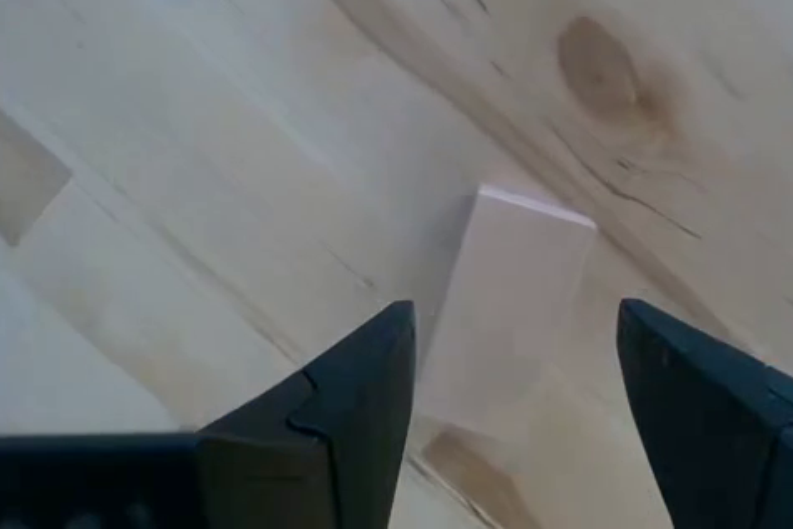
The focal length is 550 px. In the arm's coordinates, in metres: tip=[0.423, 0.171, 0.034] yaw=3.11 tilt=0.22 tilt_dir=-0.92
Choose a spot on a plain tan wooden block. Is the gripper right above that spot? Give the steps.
Plain tan wooden block: at (518, 269)
Where the gripper would land: (529, 287)
Offset right in the picture ~ -0.002 m
Offset up in the picture ~ 0.004 m
Picture right, in the arm's axes = (cos(yaw), sin(yaw)) = (cos(3.11), sin(3.11)) = (-1.000, 0.032)
Picture up, in the arm's axes = (-sin(yaw), cos(yaw)) = (-0.032, -1.000)
Move = offset right * picture right + offset up * picture up = -0.002 * (-1.000, 0.032) + 0.004 * (-0.032, -1.000) = (0.002, -0.004) m
Target = tip + move = (0.423, 0.171) + (0.002, -0.004) = (0.425, 0.167) m
Distance to move = sqrt(0.002**2 + (-0.004)**2) = 0.004 m
Lined up (within 0.02 m)? 0.004 < 0.02, so yes
